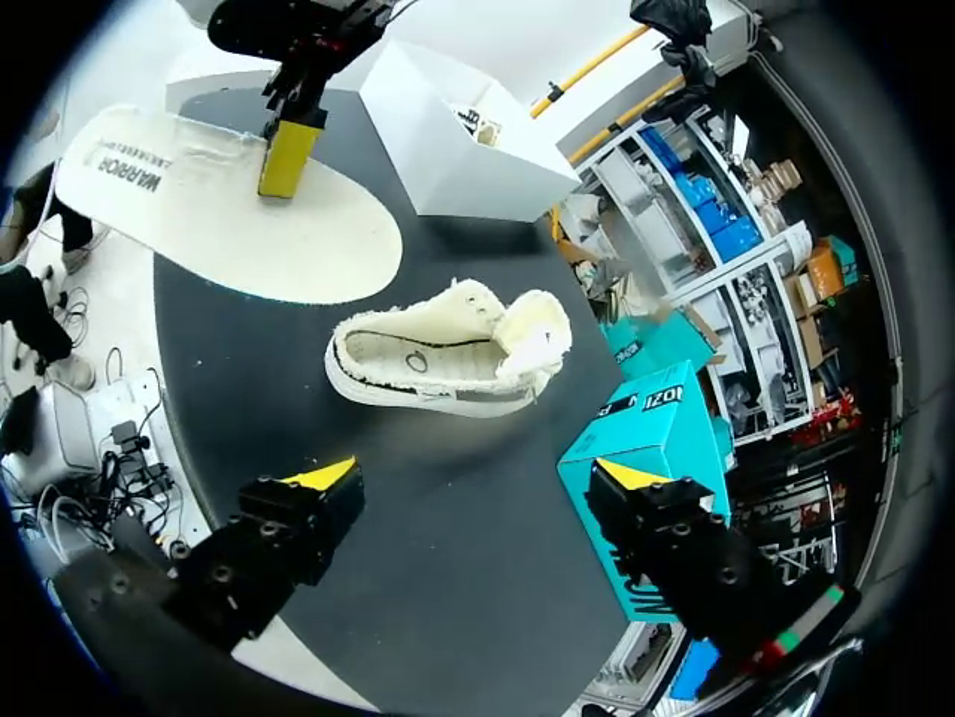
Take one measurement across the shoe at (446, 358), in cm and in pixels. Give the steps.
Real size ≈ 12.4 cm
Edges: (440, 411), (456, 280)
Size in pixels = √((456 - 440)² + (411 - 280)²) = 132 px
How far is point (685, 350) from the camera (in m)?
1.543
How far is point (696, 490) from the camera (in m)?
0.073
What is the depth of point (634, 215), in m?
1.848
